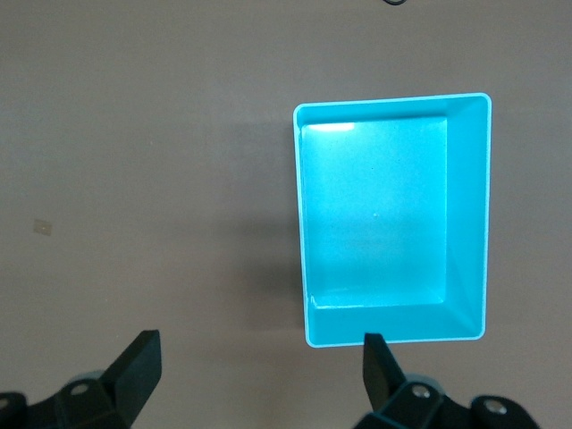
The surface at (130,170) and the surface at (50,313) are eleven inches apart.
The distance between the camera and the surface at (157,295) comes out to twenty-two inches.
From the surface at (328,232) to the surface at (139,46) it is sixteen inches.
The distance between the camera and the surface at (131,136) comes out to twenty-one inches.
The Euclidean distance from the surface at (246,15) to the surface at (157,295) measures eighteen inches.
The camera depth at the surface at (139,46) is twenty inches.
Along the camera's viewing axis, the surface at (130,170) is twenty-one inches out.
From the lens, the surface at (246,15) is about twenty inches away.
